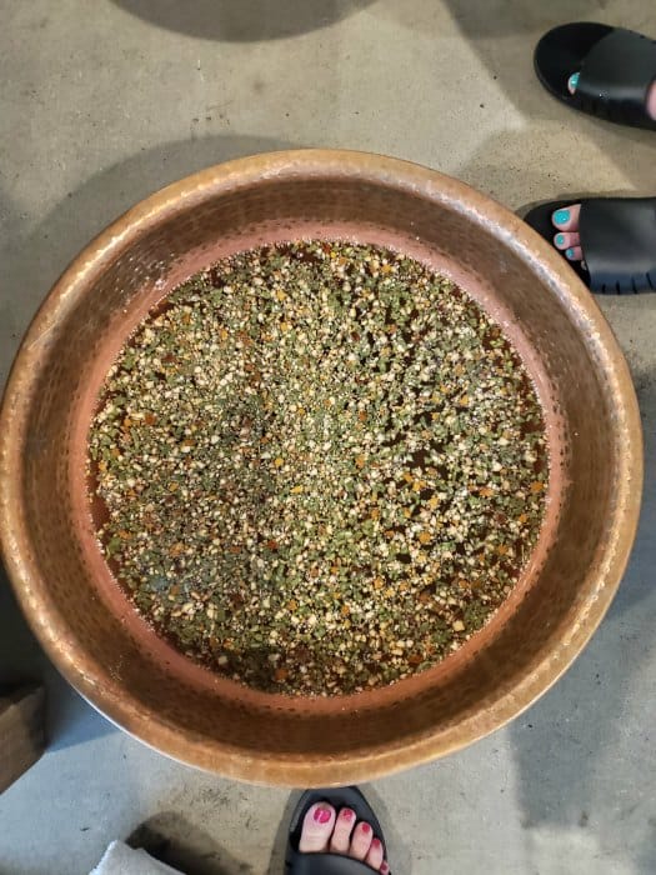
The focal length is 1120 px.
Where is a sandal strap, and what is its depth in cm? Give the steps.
Location: (326, 865)
Endpoints: (288, 864), (374, 870)
Size in pixels = sqrt((374 - 288)^2 + (870 - 864)^2) = 86 px
Actual size ≈ 8.4 cm
Depth = focal length * actual size / size in pixels = 1120 * 8.4 / 86 = 109.4 cm
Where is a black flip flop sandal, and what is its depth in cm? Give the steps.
Location: (329, 859)
Endpoints: (303, 874), (357, 789)
Size in pixels = sqrt((357 - 303)^2 + (874 - 789)^2) = 101 px
Actual size ≈ 9.9 cm
Depth = focal length * actual size / size in pixels = 1120 * 9.9 / 101 = 109.8 cm
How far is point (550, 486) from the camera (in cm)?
99.7
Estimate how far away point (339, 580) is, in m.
1.01
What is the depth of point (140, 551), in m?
1.01
